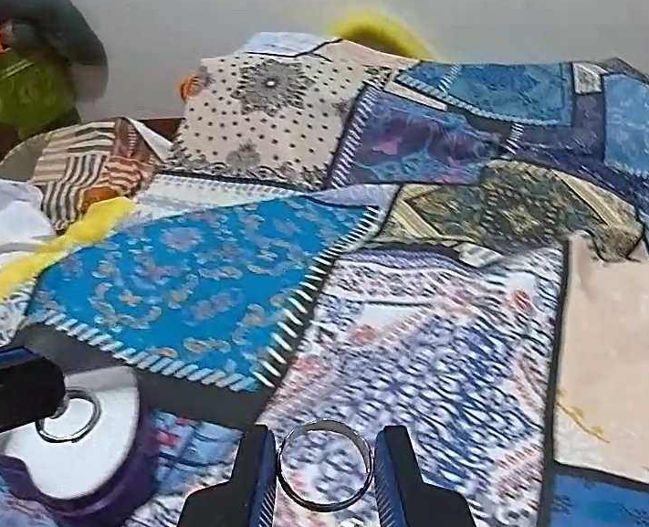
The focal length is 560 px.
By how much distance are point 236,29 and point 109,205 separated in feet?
3.498

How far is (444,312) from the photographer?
32.0 centimetres

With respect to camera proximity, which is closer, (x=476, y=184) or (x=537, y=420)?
(x=537, y=420)

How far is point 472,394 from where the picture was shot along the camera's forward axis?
0.261 metres

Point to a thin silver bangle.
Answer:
(326, 426)

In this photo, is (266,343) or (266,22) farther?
(266,22)

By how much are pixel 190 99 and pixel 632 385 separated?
652 mm

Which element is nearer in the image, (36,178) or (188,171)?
(188,171)

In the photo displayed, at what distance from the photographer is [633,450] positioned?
231 millimetres

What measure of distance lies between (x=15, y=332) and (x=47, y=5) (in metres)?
1.451

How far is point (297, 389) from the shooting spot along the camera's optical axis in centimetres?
32.5

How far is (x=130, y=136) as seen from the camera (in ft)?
3.573

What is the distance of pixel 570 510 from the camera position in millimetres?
202

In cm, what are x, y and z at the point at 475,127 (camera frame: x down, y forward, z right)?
(-18.3, 72.0, 20.0)

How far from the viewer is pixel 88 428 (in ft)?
0.923

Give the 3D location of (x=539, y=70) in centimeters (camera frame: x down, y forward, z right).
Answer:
(-31.0, 81.4, 34.0)

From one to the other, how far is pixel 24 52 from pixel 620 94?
5.236 feet

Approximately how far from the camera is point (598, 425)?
249 millimetres
